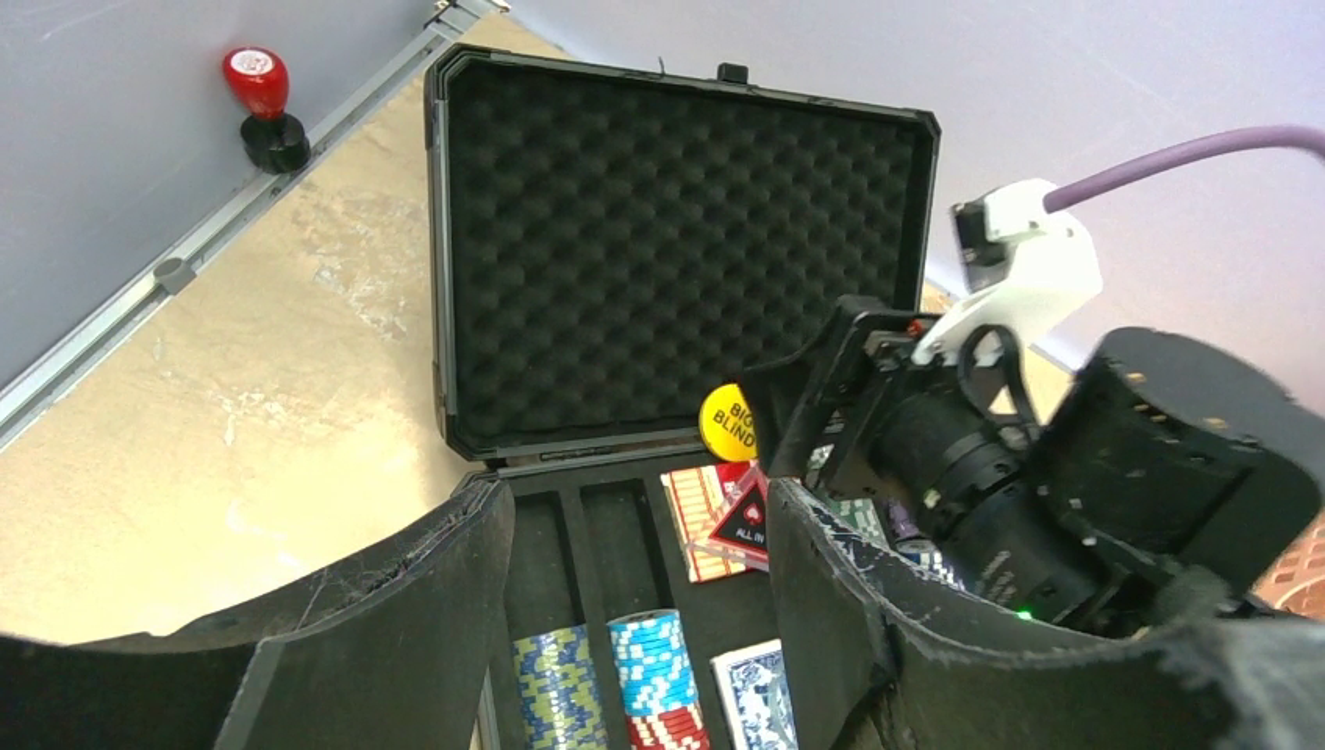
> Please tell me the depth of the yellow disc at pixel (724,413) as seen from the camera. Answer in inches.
Roughly 17.1 inches
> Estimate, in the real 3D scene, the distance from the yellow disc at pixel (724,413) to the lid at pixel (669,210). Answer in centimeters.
Roughly 13.2 centimeters
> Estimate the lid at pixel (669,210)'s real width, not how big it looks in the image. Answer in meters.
Roughly 0.211 meters
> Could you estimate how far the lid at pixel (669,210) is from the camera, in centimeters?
Roughly 40.6 centimeters
